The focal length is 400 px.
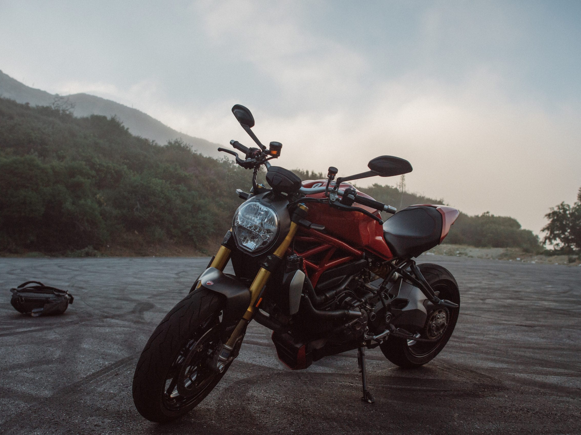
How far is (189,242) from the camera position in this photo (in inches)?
829

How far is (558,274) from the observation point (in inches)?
525

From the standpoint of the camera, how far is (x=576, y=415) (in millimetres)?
2627

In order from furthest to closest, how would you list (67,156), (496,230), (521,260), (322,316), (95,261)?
1. (496,230)
2. (521,260)
3. (67,156)
4. (95,261)
5. (322,316)

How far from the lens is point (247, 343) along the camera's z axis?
12.8 feet

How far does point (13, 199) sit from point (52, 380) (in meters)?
14.9

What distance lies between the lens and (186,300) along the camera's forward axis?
7.08 ft

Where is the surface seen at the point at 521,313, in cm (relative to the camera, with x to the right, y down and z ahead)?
(348, 146, 609)

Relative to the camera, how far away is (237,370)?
3.12 metres

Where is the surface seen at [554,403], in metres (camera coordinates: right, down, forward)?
(1.83, 1.29, 2.80)

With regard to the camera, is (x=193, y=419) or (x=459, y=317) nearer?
(x=193, y=419)

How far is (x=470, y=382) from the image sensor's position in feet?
10.4

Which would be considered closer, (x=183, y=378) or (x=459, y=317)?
(x=183, y=378)

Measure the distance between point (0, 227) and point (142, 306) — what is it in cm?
1253

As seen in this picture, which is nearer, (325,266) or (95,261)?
(325,266)

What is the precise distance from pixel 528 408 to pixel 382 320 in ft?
3.57

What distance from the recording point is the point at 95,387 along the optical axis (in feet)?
8.67

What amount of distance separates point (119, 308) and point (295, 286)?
378cm

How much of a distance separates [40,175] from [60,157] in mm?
6578

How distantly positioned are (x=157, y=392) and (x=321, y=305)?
1.09 m

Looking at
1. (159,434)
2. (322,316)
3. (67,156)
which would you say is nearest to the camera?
(159,434)

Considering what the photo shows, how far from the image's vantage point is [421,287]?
10.8 ft

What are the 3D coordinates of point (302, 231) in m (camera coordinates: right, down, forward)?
(0.08, 0.09, 2.53)
